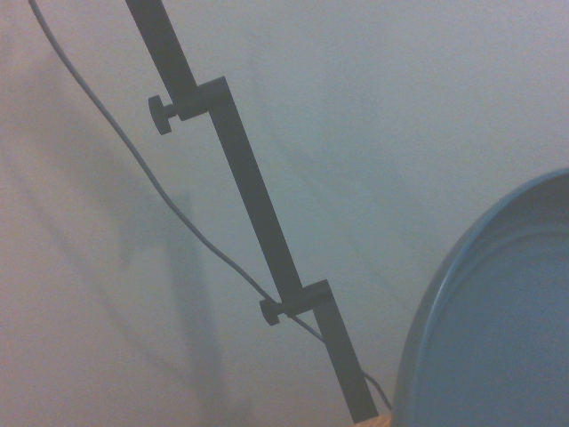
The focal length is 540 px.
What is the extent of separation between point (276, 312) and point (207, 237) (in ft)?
0.531

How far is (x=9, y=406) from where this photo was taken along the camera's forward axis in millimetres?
720

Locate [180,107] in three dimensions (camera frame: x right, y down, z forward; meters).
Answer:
(-0.093, -0.095, 0.481)

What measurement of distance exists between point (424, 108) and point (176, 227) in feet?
1.056

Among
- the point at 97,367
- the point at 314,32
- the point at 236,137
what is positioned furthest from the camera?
the point at 97,367

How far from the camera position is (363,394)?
50.9cm

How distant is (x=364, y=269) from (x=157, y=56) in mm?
378

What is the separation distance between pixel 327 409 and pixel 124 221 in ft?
1.413

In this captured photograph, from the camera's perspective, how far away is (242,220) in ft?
2.143

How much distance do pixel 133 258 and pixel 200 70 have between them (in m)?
0.245

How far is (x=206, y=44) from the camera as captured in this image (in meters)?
0.550

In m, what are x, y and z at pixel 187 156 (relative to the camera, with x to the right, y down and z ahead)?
(-0.109, -0.065, 0.607)

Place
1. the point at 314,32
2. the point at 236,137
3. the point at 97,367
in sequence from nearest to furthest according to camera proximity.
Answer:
the point at 236,137 → the point at 314,32 → the point at 97,367

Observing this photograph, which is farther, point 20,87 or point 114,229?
point 114,229

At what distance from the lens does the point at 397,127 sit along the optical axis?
2.050ft

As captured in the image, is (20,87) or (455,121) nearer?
(20,87)

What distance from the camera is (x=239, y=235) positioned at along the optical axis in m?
0.661

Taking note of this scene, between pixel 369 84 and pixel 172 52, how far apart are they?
0.239 meters

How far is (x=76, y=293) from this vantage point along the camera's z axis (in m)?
0.665

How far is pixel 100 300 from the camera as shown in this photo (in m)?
0.676

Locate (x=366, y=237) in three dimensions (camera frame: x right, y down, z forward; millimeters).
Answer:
(102, 30, 673)

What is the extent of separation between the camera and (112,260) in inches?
25.78
